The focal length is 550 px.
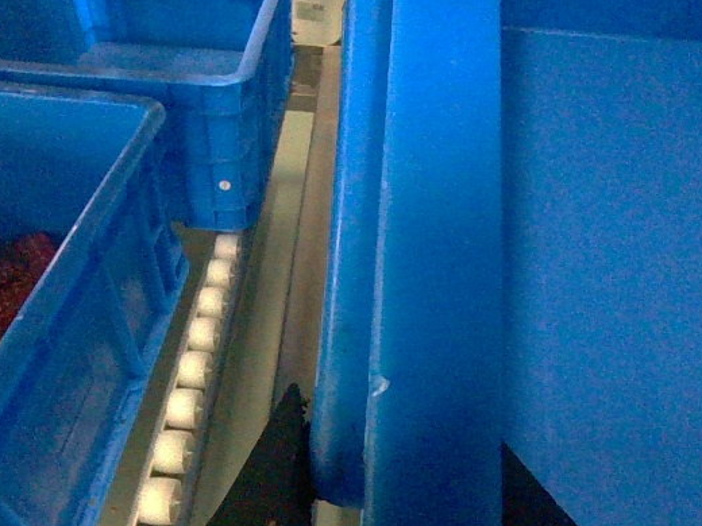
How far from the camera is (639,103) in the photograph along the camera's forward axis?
0.866ft

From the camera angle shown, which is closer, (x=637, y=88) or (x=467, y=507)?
(x=467, y=507)

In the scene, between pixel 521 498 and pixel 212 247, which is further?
pixel 212 247

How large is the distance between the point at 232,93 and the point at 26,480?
29.7 centimetres

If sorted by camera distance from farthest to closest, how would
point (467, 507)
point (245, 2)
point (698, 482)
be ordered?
point (245, 2) → point (698, 482) → point (467, 507)

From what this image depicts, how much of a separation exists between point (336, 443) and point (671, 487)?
18.8 centimetres

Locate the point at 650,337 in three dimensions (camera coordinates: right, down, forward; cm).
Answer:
(12.4, 3.1, 22.9)

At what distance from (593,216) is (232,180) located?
322mm

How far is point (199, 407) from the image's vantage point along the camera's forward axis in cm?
40.7

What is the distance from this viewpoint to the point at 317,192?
512 mm

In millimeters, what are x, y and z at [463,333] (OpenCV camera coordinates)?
(14, 9, 67)

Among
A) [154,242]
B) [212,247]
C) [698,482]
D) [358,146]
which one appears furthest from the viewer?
[212,247]

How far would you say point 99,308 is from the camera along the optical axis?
32.1cm

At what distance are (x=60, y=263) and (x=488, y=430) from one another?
0.879 feet

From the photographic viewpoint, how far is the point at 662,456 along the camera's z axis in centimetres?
21.2

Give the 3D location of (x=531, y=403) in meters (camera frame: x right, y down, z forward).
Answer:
(0.071, 0.056, 0.218)

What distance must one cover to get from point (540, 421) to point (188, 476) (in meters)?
0.27

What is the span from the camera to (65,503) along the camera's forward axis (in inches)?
11.76

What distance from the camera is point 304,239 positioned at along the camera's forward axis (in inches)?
17.92

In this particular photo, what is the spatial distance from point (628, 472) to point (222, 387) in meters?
0.33

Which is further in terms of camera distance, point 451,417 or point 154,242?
point 154,242

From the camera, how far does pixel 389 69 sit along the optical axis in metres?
0.08

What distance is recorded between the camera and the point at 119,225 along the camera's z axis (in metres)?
0.33
